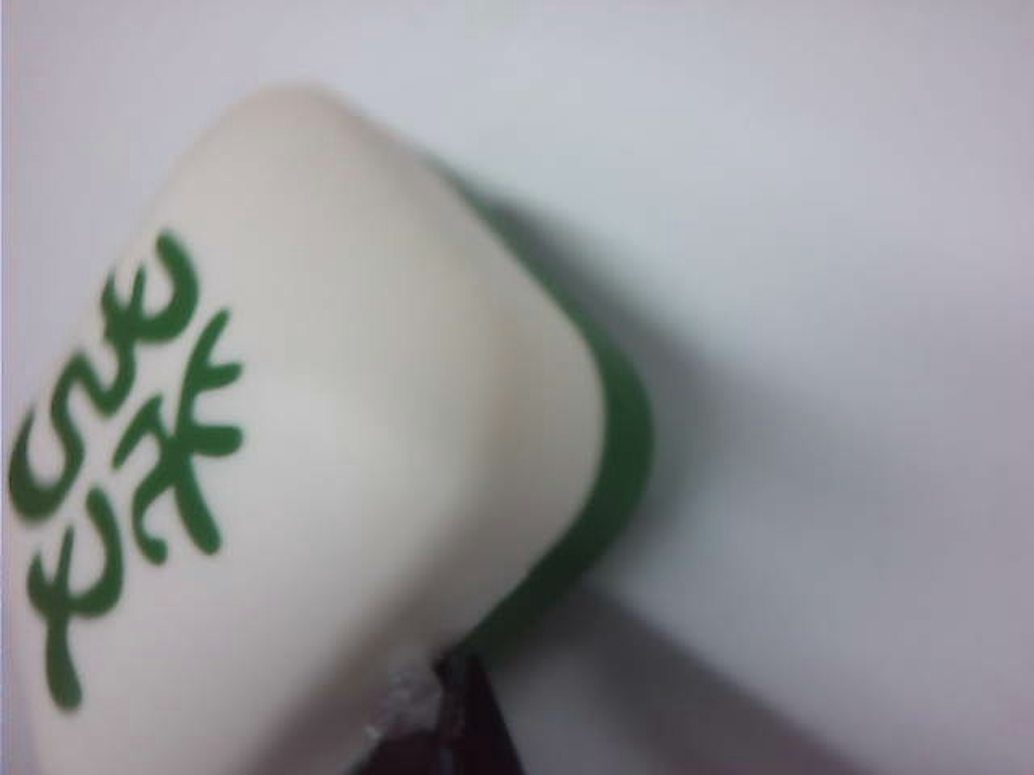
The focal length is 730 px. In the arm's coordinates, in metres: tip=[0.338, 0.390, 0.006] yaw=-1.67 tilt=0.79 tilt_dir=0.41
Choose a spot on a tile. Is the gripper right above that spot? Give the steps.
Tile: at (306, 451)
Where the gripper would land: (605, 606)
Offset right in the picture ≈ -0.012 m
Offset up in the picture ≈ 0.027 m
Picture right, in the arm's axes = (cos(yaw), sin(yaw)) = (cos(-1.67), sin(-1.67)) = (-0.099, -0.995)
Picture up, in the arm's axes = (-sin(yaw), cos(yaw)) = (0.995, -0.099)
Move = offset right * picture right + offset up * picture up = -0.012 * (-0.099, -0.995) + 0.027 * (0.995, -0.099) = (0.028, 0.009) m
Target = tip + move = (0.338, 0.390) + (0.028, 0.009) = (0.366, 0.399) m
Length of the move = sqrt(0.028^2 + 0.009^2) = 0.029 m
Lined up (within 0.02 m)? 0.029 >= 0.02, so no
